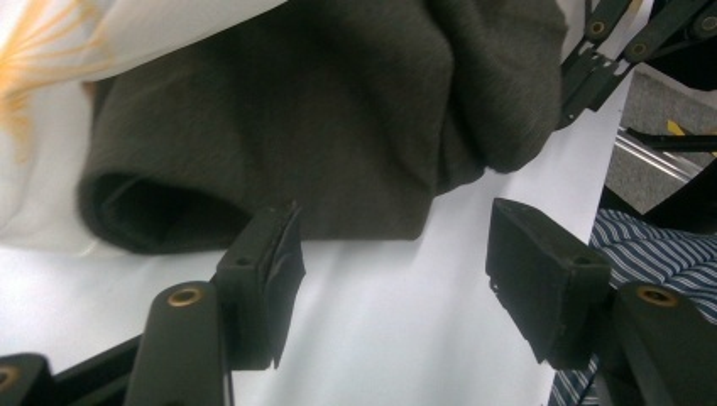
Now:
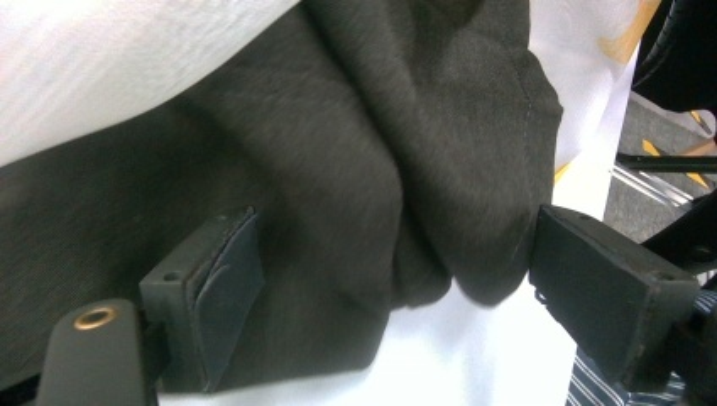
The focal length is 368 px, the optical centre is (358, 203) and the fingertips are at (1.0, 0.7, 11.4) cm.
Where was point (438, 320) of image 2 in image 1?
[477, 203]
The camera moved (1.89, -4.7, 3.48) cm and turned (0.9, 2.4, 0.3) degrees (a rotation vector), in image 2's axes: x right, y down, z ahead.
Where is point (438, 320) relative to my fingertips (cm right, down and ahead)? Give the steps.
Match in image 1: (477, 203)
Lens distortion: small
With the camera's turn undone = (477, 203) rotated by (-0.9, -2.4, -0.3) degrees = (460, 208)
Shift in y = 208 − 320 = -112 px
Pixels from centre = 208 − 203 = 5 px
Depth = (focal length × move down − pixels from centre × move ahead) / shift = (368 × (-4.7) − 5 × 3.48) / (-112) = (-1729.6 − 17.4) / (-112) = -1747 / (-112) = 15.6 cm
Right of the camera = (x − centre x) × depth / focal length = (438 − 358) × 15.6 / 368 = 3.4 cm
Down from the camera = (y − centre y) × depth / focal length = (320 − 203) × 15.6 / 368 = 5.0 cm
From the fingertips = (right, down, depth) − fingertips = (3.4, 5.0, 15.6) − (1.0, 0.7, 11.4) = (2.4, 4.3, 4.2) cm
Between the fingers? no
